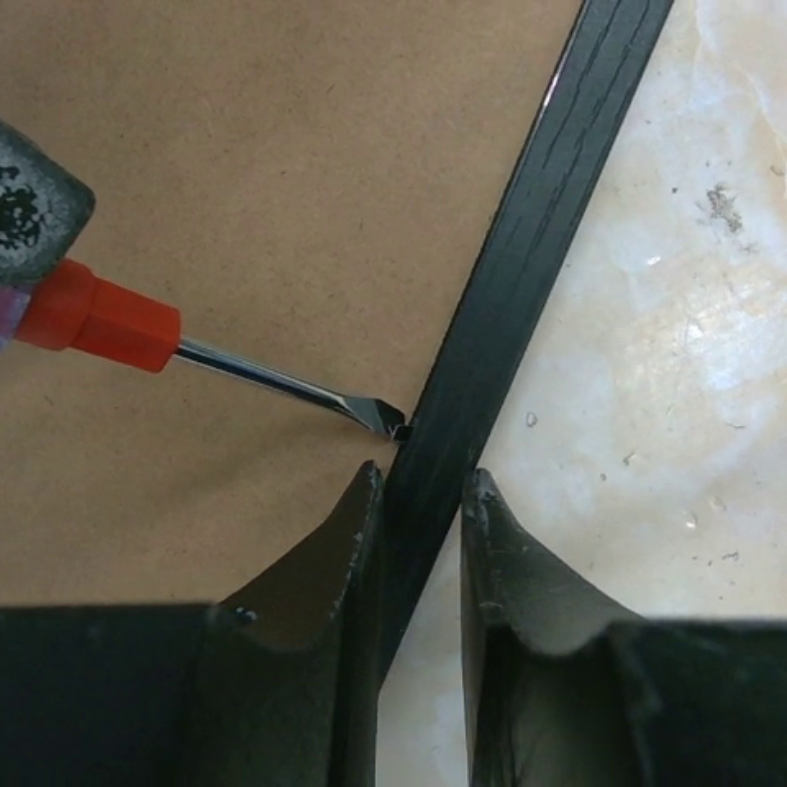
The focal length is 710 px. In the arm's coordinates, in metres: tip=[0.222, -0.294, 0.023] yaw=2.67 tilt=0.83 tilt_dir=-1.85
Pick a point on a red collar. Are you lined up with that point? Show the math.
Red collar: at (112, 323)
Spot straight below the gripper: (431, 479)
Offset right in the picture: about -0.031 m
Offset up in the picture: about 0.032 m
Picture right, in the arm's axes = (cos(yaw), sin(yaw)) = (cos(2.67), sin(2.67)) = (-0.891, 0.454)
Picture up, in the arm's axes = (-sin(yaw), cos(yaw)) = (-0.454, -0.891)
Move = offset right * picture right + offset up * picture up = -0.031 * (-0.891, 0.454) + 0.032 * (-0.454, -0.891) = (0.013, -0.043) m
New position = tip + move = (0.222, -0.294) + (0.013, -0.043) = (0.235, -0.337) m
Length of the move = sqrt(0.013^2 + (-0.043)^2) = 0.045 m
Lined up (within 0.02 m)? 0.045 >= 0.02, so no
